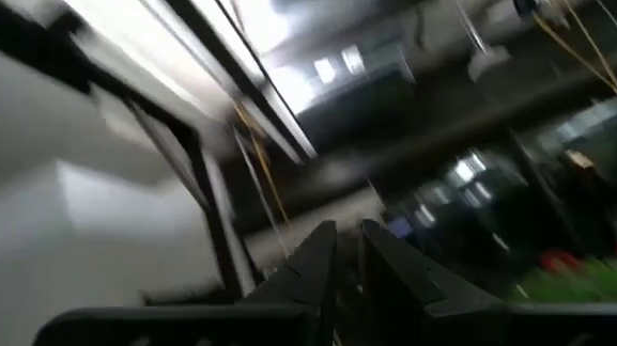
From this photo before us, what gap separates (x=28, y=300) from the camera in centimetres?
261.6

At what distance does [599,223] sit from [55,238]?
4393mm

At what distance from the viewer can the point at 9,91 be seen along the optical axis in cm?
197.5

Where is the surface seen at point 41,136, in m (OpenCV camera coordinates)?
(-1.800, -0.248, 2.360)

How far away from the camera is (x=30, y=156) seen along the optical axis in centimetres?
247.4

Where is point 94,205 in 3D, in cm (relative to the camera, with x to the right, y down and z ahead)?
(-188.6, 28.8, 308.5)

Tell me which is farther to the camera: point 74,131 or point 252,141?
point 252,141

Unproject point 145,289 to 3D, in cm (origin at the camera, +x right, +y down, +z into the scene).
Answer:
(-144.7, 104.5, 310.4)

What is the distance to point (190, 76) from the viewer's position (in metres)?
2.347

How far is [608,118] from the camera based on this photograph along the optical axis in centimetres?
265.9

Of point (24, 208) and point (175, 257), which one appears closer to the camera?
point (24, 208)

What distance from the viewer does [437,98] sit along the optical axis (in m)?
2.949

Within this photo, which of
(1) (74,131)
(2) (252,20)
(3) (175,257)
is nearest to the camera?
(2) (252,20)

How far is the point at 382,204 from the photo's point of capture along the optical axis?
311.1cm

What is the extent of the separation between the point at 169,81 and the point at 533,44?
283.5cm

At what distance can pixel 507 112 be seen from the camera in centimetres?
283.0

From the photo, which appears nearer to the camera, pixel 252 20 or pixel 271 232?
pixel 252 20

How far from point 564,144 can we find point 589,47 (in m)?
0.807

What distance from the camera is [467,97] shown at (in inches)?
113.92

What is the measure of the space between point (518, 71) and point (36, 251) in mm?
4134

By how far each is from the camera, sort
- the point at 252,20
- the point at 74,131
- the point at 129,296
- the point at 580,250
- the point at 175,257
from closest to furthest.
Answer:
the point at 252,20 → the point at 74,131 → the point at 580,250 → the point at 129,296 → the point at 175,257

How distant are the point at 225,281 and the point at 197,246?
9.591 feet

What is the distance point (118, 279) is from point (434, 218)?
9.235ft
